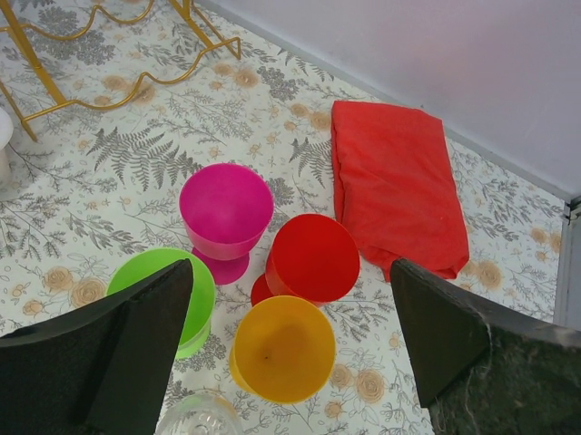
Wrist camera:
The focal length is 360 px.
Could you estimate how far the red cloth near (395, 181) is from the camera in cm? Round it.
Around 54 cm.
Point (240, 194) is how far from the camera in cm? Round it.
Around 37 cm.
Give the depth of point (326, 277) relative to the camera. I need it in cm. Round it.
Around 34 cm.
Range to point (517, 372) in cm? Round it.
Around 7 cm.
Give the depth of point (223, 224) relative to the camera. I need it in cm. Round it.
Around 40 cm.
